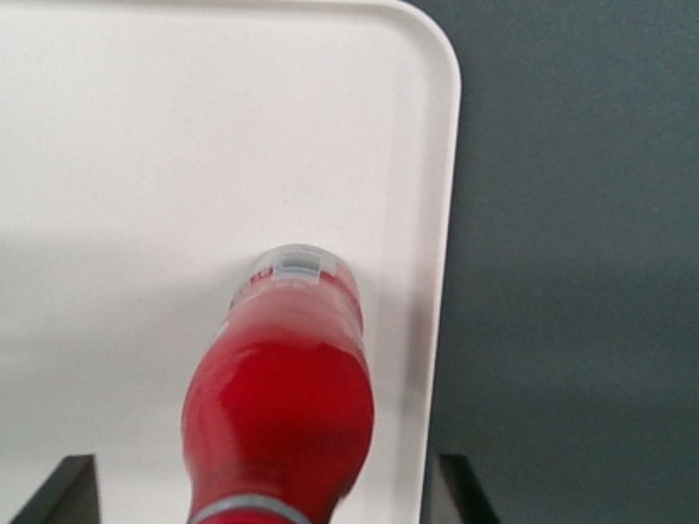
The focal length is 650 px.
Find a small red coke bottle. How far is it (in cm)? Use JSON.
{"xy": [277, 405], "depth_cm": 13.6}
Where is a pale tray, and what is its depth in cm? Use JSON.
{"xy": [4, 184], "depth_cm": 27.8}
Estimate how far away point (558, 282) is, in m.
0.282
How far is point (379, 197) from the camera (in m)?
0.274
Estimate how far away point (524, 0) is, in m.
0.259
